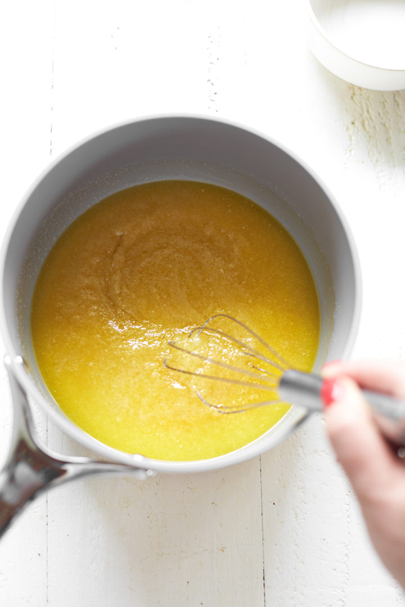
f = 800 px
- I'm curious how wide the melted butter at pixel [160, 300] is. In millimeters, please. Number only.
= 153
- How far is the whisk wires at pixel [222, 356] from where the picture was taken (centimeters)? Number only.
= 42.8
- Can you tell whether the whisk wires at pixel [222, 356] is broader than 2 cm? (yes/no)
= Yes
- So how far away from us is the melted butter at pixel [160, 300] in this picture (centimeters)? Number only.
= 43.3
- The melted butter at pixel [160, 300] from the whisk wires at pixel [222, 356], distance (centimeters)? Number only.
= 4.5
